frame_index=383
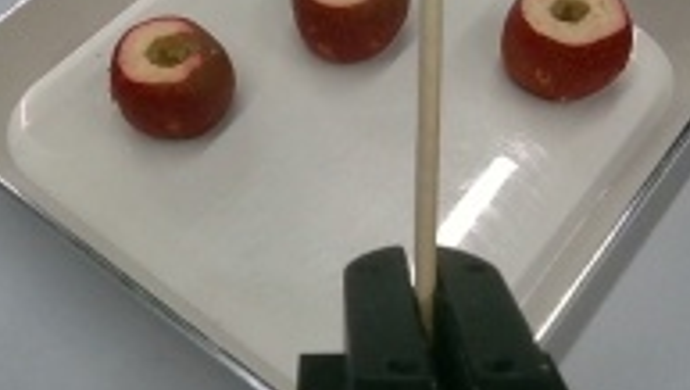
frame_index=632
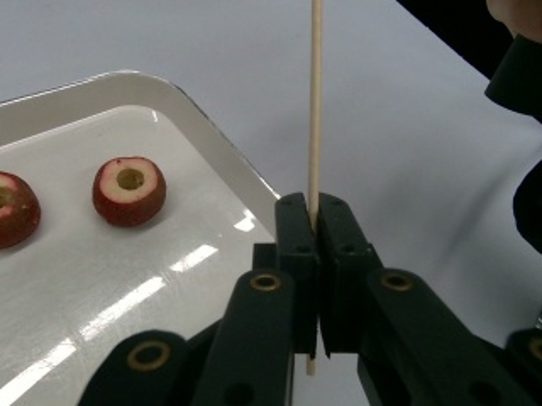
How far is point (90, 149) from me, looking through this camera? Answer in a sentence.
Point (90, 149) is at a depth of 17.8 cm.
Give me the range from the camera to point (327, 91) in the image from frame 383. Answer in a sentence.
From the lens, point (327, 91) in the image from frame 383 is about 20.2 cm away.
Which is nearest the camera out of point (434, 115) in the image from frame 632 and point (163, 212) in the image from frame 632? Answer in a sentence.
Comparing point (434, 115) in the image from frame 632 and point (163, 212) in the image from frame 632, the smaller distance from the camera belongs to point (163, 212) in the image from frame 632.
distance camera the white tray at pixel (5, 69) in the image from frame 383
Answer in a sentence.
The distance from the camera to the white tray at pixel (5, 69) in the image from frame 383 is 19.5 cm.
